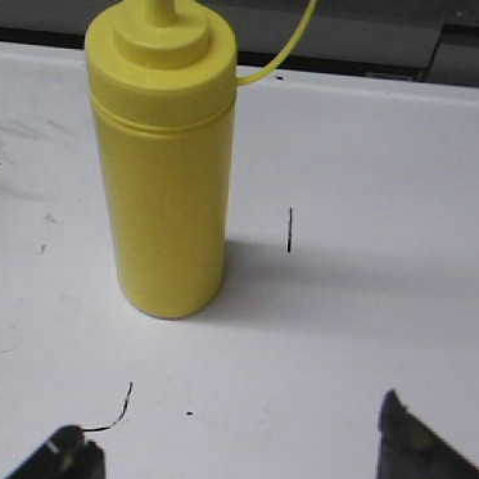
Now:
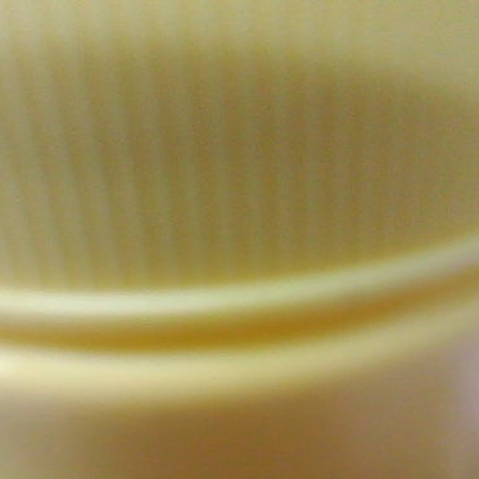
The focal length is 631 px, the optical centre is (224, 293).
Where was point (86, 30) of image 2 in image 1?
out of view
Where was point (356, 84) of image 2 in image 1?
out of view
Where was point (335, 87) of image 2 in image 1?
out of view
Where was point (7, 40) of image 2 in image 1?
out of view
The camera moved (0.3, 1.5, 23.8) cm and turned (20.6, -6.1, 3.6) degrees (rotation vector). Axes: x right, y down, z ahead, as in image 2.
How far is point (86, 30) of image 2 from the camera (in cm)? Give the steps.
Match in image 1: out of view, so can't triangulate
Estimated depth: about 15.6 cm
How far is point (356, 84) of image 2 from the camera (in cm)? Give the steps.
Match in image 1: out of view, so can't triangulate
Estimated depth: about 16.8 cm
